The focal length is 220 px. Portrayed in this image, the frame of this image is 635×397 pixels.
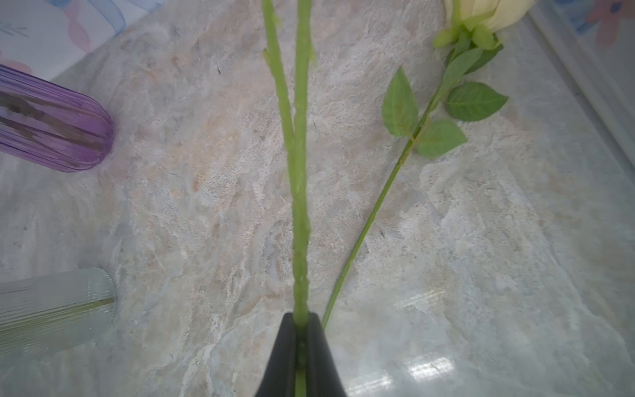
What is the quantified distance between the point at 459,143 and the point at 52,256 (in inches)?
21.68

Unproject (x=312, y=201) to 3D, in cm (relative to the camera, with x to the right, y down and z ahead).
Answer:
(1.3, 0.4, 24.3)

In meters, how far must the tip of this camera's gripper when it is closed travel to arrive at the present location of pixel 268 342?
0.170

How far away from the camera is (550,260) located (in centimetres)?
18.5

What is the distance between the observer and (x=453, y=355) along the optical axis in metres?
0.193

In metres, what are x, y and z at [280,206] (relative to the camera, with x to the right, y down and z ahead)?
(-0.023, 0.009, 0.252)

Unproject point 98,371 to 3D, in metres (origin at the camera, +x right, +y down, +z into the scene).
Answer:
(-0.256, 0.207, 0.282)

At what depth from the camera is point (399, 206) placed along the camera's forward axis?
0.723ft

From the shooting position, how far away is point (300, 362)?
69 millimetres

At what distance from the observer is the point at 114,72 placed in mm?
351

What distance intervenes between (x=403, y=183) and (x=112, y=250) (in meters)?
0.376

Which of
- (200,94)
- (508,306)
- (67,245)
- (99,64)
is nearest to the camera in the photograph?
(508,306)

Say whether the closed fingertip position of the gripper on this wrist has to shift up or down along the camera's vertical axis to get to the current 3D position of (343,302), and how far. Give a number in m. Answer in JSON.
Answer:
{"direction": "down", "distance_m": 0.047}

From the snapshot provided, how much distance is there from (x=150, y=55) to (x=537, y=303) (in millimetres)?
530

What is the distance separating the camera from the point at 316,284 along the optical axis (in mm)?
230

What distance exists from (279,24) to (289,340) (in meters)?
0.328

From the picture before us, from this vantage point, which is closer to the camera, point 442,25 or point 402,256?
point 402,256

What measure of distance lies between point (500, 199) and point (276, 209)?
0.214m

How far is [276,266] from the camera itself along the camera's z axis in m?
0.243

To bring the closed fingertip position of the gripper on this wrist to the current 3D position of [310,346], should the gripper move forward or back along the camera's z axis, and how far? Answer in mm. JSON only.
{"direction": "back", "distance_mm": 24}

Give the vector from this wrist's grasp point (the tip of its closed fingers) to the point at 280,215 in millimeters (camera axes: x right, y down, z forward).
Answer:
(-22, -32, 156)

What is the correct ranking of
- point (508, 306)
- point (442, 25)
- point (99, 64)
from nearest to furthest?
1. point (508, 306)
2. point (442, 25)
3. point (99, 64)

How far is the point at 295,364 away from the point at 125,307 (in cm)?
32.3

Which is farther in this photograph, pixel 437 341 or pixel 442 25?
pixel 442 25

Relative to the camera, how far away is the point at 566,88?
7.87 inches

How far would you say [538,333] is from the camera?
18.1cm

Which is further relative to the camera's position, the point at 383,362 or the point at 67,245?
the point at 67,245
